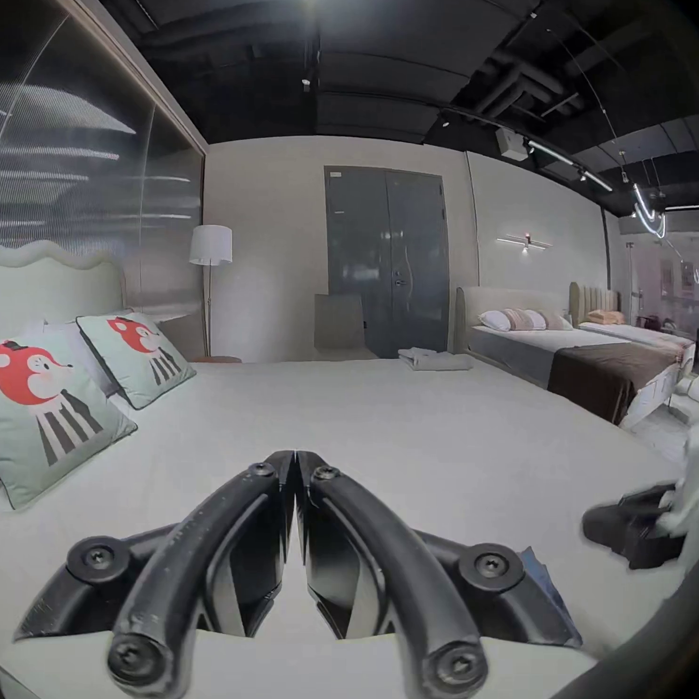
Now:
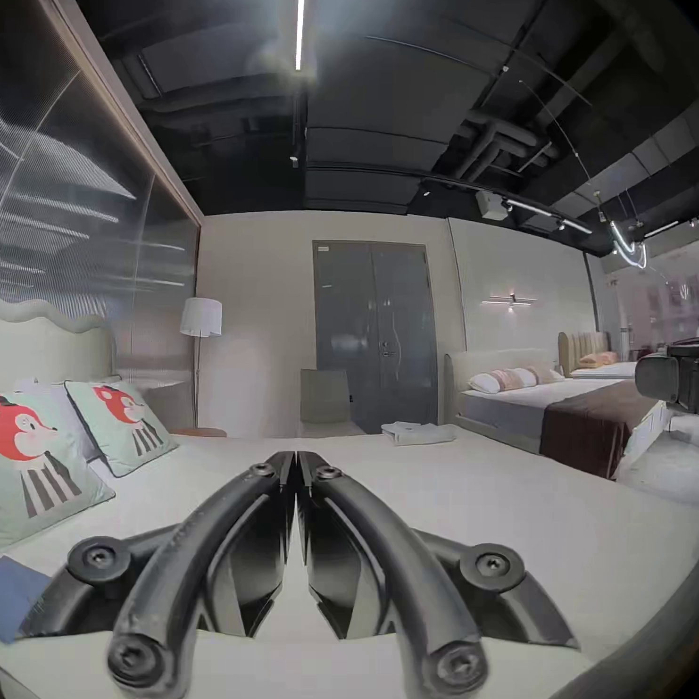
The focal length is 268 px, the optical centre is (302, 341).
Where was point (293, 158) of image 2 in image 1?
[305, 81]
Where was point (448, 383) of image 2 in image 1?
[459, 316]
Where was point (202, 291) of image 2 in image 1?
[210, 221]
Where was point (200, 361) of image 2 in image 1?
[210, 291]
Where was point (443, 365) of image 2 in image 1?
[455, 298]
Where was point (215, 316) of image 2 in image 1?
[225, 243]
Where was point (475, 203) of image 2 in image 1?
[495, 139]
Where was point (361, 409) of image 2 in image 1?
[374, 335]
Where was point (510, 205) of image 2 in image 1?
[531, 146]
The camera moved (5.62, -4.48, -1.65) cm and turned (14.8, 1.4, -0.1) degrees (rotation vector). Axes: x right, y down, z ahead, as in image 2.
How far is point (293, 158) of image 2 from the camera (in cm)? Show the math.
Same point in image 1: (305, 81)
Lens distortion: too large to triangulate
Estimated depth ≈ 188.0 cm
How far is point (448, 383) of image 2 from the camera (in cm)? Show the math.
Same point in image 1: (459, 316)
Lens distortion: too large to triangulate
Estimated depth ≈ 283.6 cm
